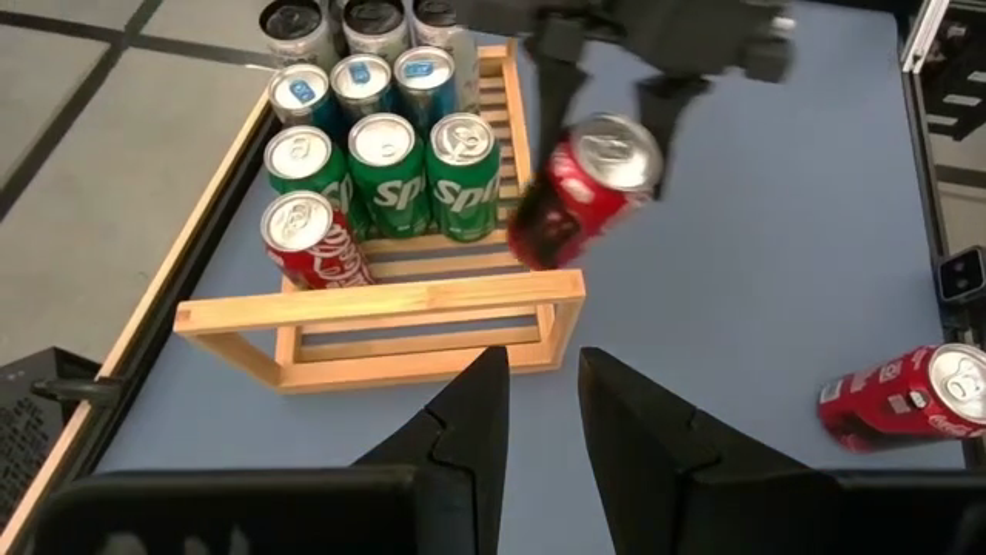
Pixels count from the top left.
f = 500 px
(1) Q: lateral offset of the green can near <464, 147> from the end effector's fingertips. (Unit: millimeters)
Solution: left 39 mm
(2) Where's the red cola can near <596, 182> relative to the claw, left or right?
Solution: right
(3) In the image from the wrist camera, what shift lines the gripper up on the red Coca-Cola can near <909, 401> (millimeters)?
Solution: right 278 mm, then down 142 mm
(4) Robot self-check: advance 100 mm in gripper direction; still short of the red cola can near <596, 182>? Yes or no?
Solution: yes
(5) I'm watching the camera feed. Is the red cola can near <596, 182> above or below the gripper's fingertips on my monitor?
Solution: above
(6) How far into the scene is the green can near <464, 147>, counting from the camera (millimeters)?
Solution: 410 mm
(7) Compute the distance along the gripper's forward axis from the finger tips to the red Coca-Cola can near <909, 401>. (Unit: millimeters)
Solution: 200 mm
